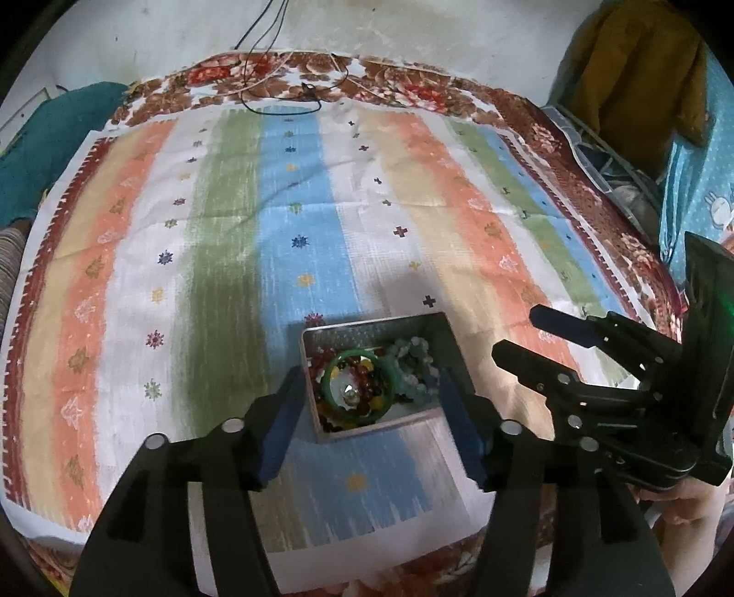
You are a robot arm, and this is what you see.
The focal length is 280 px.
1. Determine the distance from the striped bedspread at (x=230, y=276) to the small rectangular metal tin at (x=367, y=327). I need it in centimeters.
They're about 17.7 centimetres apart.
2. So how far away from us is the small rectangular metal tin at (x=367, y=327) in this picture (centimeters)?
About 25.7 centimetres.
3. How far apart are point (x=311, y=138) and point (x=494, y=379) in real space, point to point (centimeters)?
Close to 51.8 centimetres.
